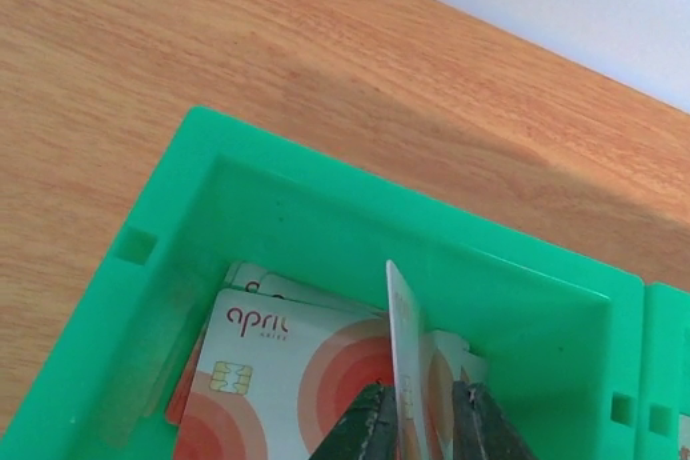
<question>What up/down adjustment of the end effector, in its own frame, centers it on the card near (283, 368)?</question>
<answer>Down 4.1 cm</answer>
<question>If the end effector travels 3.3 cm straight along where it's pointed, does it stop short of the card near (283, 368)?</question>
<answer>Yes</answer>
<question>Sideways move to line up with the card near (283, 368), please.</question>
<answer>Left 4.6 cm</answer>
